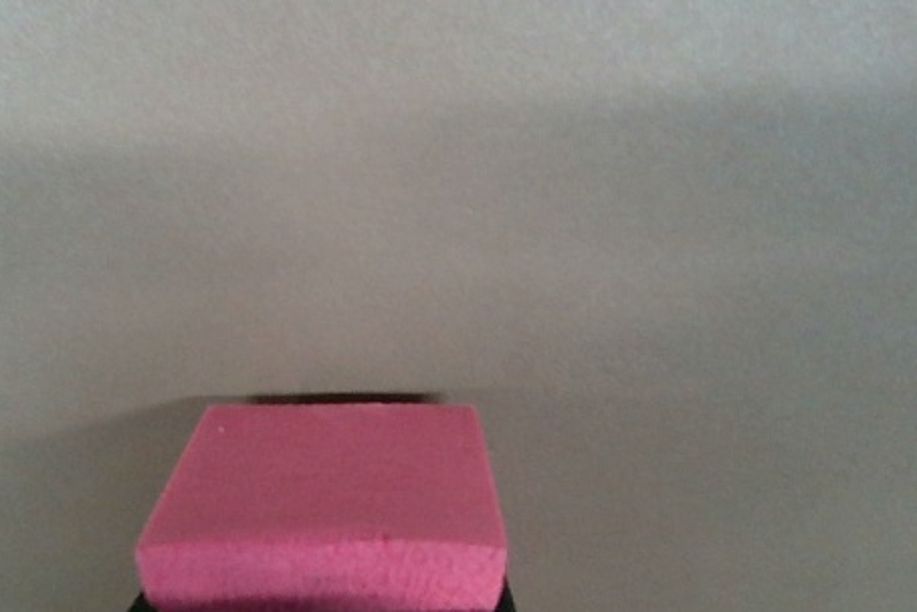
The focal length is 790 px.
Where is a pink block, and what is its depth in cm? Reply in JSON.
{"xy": [324, 540], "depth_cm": 12.9}
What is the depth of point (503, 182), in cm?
17.5
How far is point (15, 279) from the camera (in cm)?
17.7
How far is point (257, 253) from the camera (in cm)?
17.7
